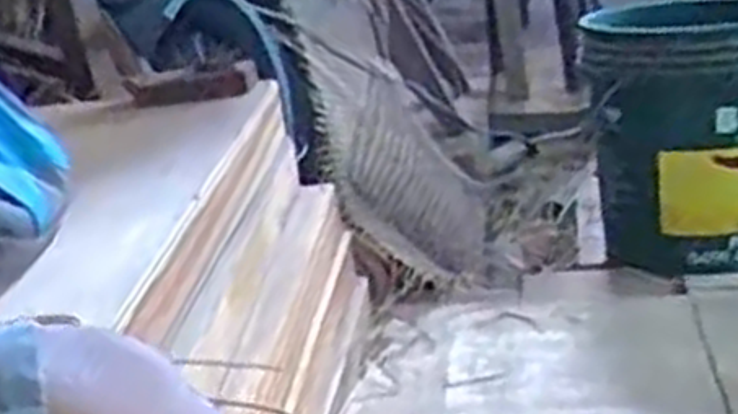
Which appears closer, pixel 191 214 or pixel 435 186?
pixel 191 214

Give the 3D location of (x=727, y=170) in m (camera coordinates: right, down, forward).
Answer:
(0.468, -0.048, 1.583)

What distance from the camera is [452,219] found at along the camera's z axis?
5.795 feet

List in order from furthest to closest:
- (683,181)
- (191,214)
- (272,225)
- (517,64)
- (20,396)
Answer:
(517,64)
(683,181)
(272,225)
(191,214)
(20,396)

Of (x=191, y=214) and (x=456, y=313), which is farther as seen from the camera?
(x=456, y=313)

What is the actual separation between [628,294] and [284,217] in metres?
0.50

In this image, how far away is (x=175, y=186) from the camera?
1025 mm

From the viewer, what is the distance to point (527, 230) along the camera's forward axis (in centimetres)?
199.0

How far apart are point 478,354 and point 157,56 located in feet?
1.69

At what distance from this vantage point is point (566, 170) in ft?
6.83

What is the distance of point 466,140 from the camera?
6.979ft

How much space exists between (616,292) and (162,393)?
122.0 cm

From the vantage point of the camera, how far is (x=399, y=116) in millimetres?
1869

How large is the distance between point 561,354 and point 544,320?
0.07 m

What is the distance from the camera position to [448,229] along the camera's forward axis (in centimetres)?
175.9

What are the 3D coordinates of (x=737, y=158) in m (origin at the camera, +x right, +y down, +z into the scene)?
(0.479, -0.062, 1.577)

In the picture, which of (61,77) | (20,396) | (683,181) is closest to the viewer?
(20,396)

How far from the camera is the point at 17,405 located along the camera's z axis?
0.34 m

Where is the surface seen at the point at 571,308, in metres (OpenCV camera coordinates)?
(0.245, 0.124, 1.461)

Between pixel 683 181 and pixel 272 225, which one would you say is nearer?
pixel 272 225

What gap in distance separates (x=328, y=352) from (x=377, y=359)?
15.7 centimetres

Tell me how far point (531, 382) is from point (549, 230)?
66.7cm

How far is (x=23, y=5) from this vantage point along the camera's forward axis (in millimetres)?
1626
